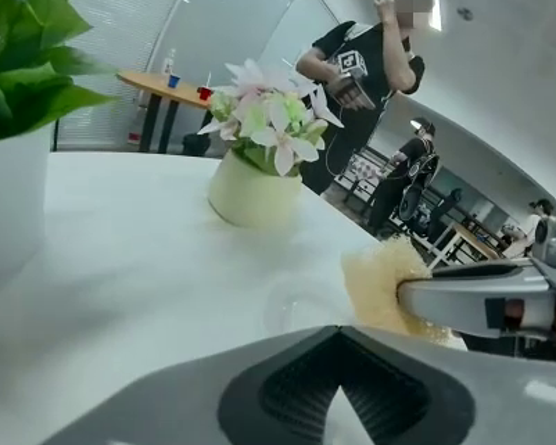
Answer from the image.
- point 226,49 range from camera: 174 centimeters
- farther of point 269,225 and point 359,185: point 359,185
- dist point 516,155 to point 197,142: 402 centimeters
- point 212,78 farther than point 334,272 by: 160 centimeters
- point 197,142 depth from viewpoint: 176 centimeters
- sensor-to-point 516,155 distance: 168 centimeters
